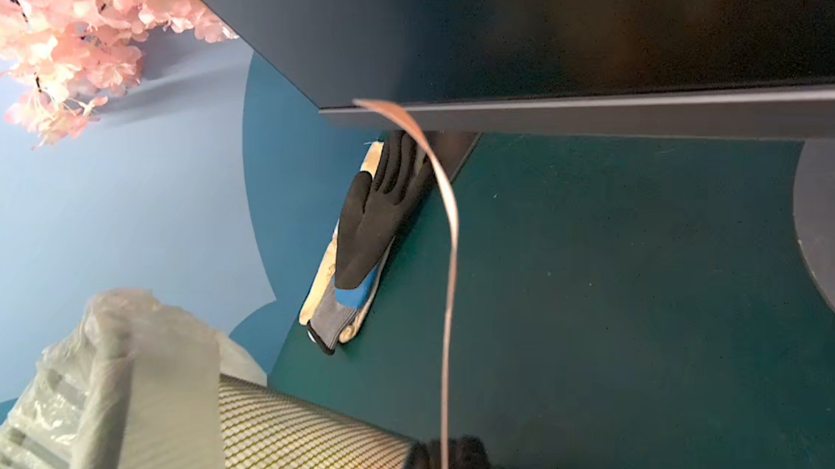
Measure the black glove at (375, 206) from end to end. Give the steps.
Actual size ≈ 16.6 cm
Edge pixels: (336, 265), (416, 146)
Size in pixels = √((416 − 336)² + (265 − 146)²) = 143 px
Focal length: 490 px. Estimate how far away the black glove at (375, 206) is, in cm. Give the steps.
Distance from the camera = focal length × actual size ÷ size in pixels = 490 × 16.6 ÷ 143 = 56.9 cm
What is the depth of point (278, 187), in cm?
70.3
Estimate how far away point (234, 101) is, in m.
0.657
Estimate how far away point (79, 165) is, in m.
0.582
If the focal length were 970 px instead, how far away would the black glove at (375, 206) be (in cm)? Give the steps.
Distance from the camera = focal length × actual size ÷ size in pixels = 970 × 16.6 ÷ 143 = 112.6 cm
